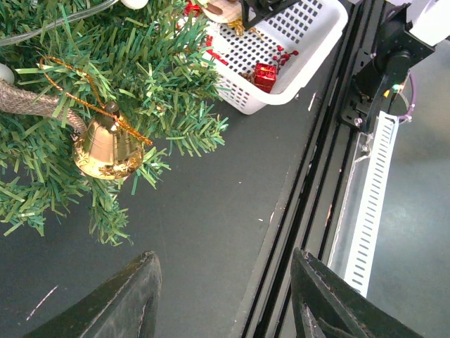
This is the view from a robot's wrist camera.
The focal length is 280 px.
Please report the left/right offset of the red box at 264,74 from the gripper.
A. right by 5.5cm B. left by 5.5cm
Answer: A
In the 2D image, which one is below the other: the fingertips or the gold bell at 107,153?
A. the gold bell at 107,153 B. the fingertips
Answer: B
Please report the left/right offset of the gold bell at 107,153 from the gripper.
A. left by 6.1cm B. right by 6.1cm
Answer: A
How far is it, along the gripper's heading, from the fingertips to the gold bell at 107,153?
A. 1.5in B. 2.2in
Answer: B
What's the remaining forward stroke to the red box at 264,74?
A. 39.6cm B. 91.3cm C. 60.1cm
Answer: A
